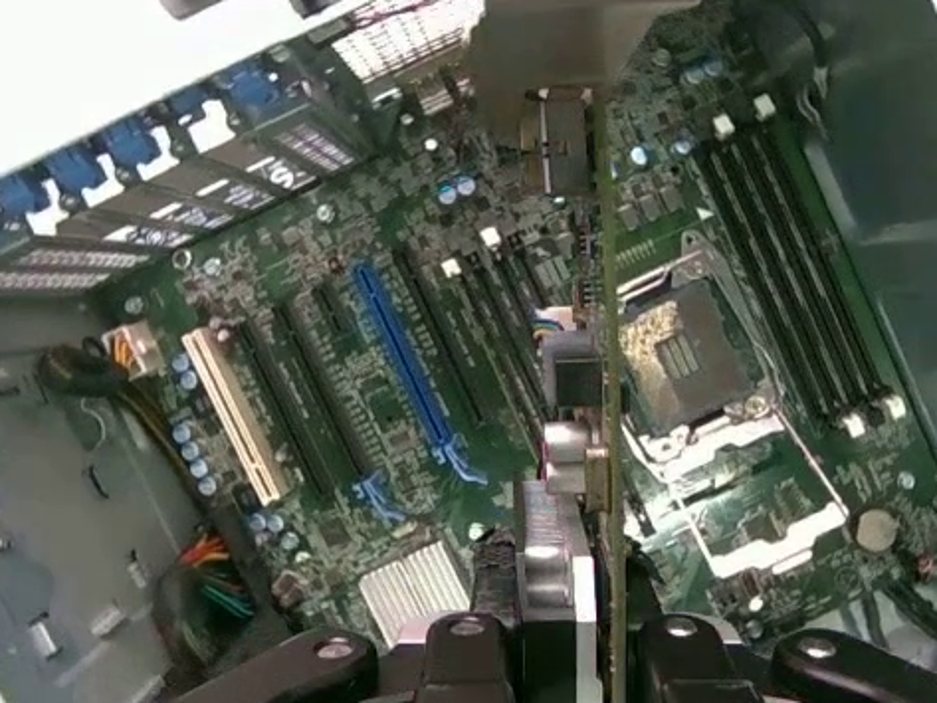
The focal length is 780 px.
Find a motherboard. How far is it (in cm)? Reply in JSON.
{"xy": [355, 391], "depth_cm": 36.4}
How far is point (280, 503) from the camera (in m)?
0.37
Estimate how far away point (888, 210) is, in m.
0.31
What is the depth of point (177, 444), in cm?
36.4
